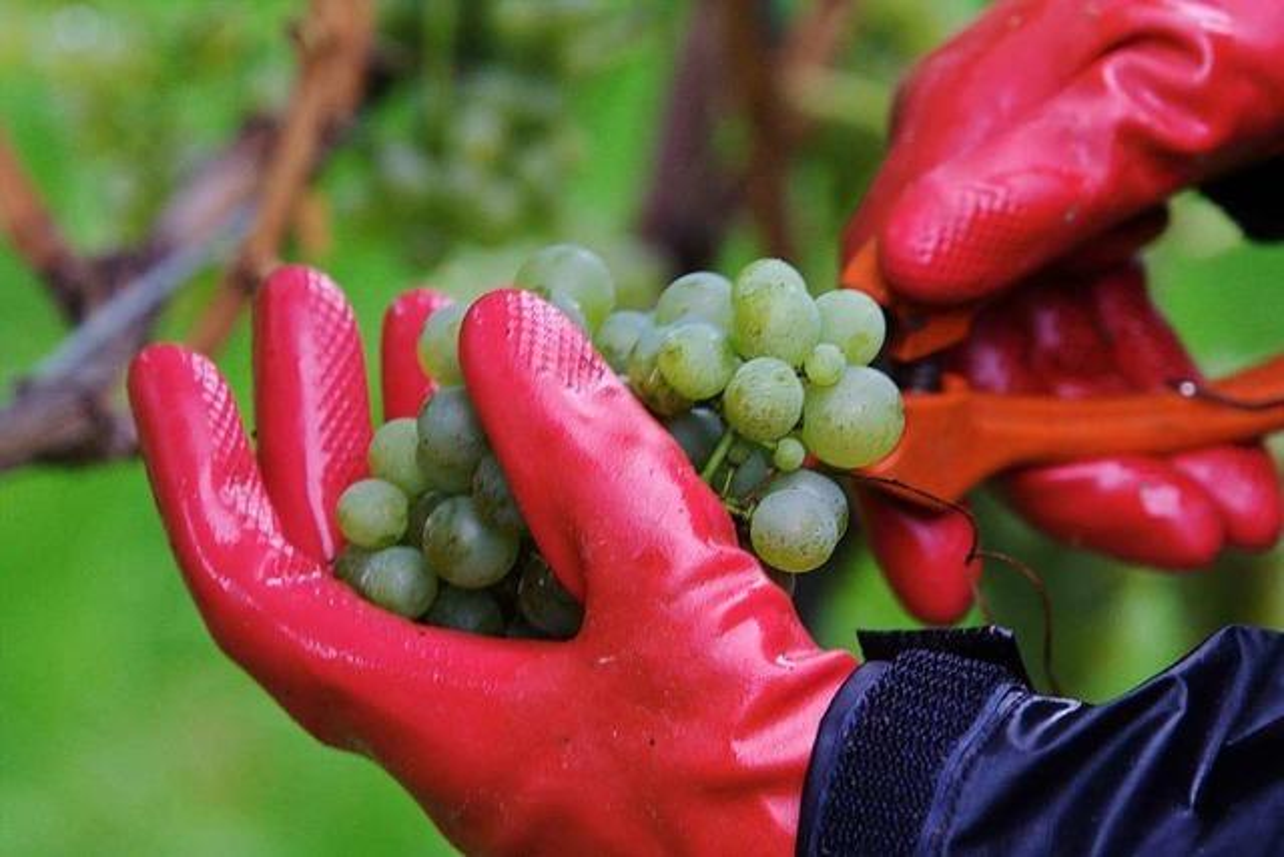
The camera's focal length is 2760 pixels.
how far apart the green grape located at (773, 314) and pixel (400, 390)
roughly 9 cm
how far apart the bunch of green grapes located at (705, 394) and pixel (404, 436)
roughly 5 cm
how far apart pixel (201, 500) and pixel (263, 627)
roughly 2 cm
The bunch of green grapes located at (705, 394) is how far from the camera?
42 cm or so.
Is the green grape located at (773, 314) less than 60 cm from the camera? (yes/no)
yes
